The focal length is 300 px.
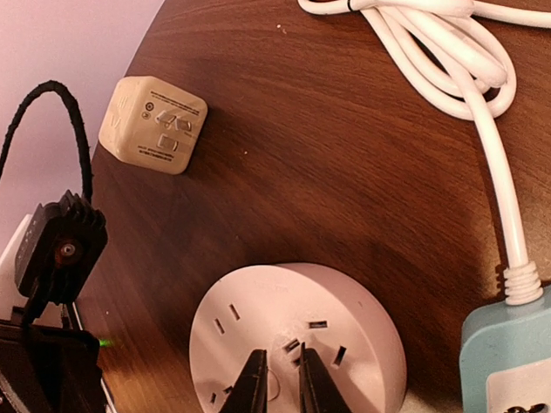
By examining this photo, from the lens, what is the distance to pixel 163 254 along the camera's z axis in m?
0.210

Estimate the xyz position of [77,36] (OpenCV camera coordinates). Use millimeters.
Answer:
(-278, -237, 301)

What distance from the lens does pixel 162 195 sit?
222 mm

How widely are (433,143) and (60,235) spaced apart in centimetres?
16.4

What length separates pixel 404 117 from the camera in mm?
116

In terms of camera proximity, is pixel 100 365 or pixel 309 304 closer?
pixel 309 304

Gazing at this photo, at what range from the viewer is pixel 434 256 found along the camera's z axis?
0.331ft

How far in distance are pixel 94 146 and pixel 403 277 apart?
1.436ft

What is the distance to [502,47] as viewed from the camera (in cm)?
8.1

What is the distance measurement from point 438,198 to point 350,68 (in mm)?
78

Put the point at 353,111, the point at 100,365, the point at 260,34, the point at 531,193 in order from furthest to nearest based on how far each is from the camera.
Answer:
the point at 100,365 → the point at 260,34 → the point at 353,111 → the point at 531,193

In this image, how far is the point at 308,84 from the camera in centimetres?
15.0

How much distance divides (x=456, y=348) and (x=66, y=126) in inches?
19.04

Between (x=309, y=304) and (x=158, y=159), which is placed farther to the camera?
(x=158, y=159)

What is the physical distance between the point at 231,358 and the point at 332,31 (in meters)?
0.175

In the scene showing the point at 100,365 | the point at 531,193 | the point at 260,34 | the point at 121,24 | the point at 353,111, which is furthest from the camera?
the point at 121,24

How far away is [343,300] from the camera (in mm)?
94

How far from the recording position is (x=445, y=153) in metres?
0.103

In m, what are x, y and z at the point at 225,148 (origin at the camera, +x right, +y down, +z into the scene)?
(-0.032, -0.037, 0.183)

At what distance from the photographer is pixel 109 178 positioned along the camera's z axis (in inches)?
12.14

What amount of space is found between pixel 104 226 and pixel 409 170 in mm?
140

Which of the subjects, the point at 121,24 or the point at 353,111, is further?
the point at 121,24

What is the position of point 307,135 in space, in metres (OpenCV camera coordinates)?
(0.016, -0.036, 0.146)
